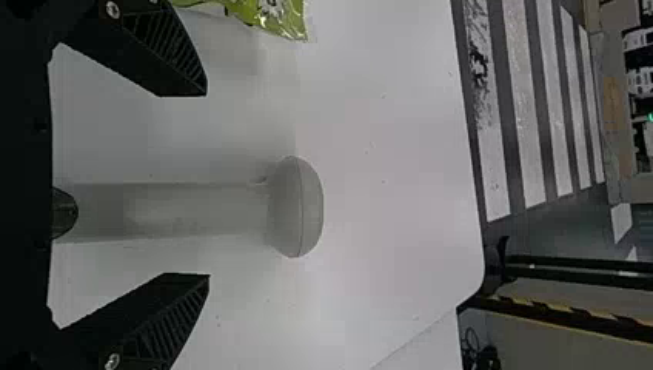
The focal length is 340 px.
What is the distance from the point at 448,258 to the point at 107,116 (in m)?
0.408

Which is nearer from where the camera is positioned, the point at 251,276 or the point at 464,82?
the point at 251,276

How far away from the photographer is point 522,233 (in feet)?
8.613

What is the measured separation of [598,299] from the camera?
1.870 m

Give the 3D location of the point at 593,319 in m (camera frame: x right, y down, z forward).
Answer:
(0.863, 0.450, 1.093)

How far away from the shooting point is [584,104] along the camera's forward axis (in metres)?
4.432

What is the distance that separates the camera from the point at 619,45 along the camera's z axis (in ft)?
18.282

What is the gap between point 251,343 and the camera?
0.249 m

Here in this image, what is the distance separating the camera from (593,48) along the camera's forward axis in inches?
201.24

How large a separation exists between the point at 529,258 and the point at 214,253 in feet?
8.339

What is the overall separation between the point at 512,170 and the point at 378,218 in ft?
8.551

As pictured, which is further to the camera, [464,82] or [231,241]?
[464,82]

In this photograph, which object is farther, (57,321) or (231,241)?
(231,241)

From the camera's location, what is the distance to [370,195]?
1.154 feet

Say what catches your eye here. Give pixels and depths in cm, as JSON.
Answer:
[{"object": "green bag", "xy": [273, 16], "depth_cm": 24.1}, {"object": "scanner", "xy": [296, 207], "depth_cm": 20.5}]

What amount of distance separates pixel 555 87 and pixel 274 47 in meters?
4.181

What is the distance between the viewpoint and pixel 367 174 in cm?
35.0

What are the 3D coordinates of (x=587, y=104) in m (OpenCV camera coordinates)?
(3.535, -1.099, 4.580)
